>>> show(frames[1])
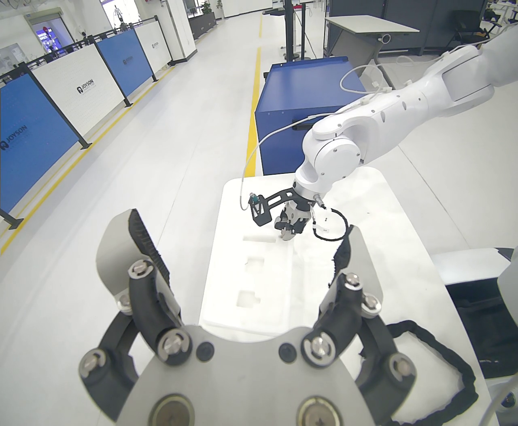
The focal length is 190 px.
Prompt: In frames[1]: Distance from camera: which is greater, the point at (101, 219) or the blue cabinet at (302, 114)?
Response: Between the point at (101, 219) and the blue cabinet at (302, 114), the greater distance from the camera belongs to the point at (101, 219).

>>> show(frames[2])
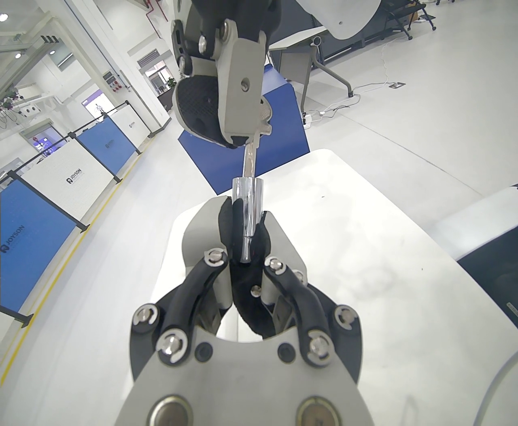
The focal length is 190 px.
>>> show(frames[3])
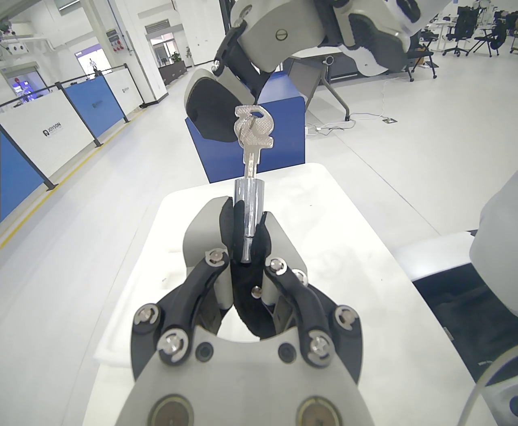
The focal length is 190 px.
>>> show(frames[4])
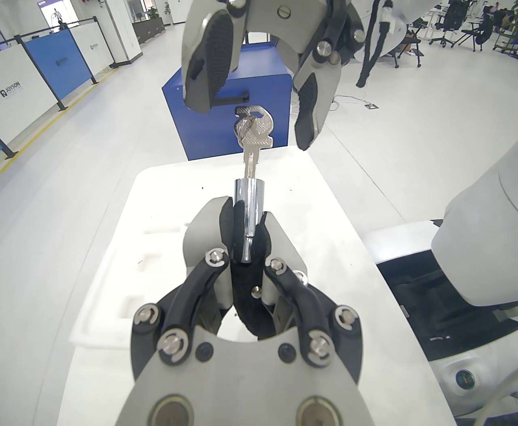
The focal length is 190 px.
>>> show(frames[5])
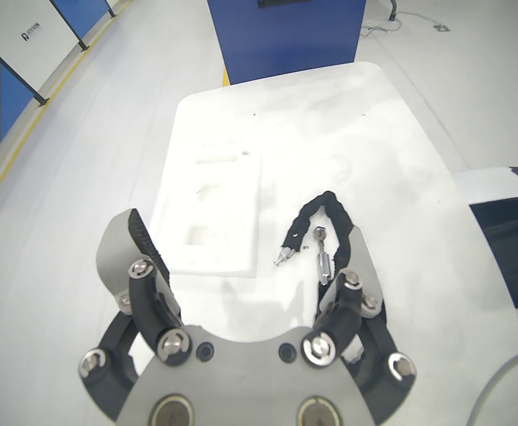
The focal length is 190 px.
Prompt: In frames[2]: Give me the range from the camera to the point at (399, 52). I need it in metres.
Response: In camera coordinates, the point at (399, 52) has a depth of 2.42 m.

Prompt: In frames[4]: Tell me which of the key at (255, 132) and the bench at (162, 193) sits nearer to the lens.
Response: Looking at the key at (255, 132) and the bench at (162, 193), the camera sits closer to the key.

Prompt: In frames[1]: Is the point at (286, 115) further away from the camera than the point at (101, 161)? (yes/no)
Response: no

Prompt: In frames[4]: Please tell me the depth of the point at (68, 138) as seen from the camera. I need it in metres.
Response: Relative to the camera, the point at (68, 138) sits at a depth of 2.29 m.

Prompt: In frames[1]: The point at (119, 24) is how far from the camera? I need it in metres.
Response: The camera sees the point at (119, 24) at a depth of 4.26 m.

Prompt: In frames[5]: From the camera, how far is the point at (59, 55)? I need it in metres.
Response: Relative to the camera, the point at (59, 55) sits at a depth of 2.40 m.

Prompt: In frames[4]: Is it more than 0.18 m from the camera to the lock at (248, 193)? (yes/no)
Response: no

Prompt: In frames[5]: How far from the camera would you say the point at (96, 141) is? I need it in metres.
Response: Along the camera's viewing axis, the point at (96, 141) is 1.61 m out.

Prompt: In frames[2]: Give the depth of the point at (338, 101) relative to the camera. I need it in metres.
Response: Measured from the camera, the point at (338, 101) is 2.15 m away.

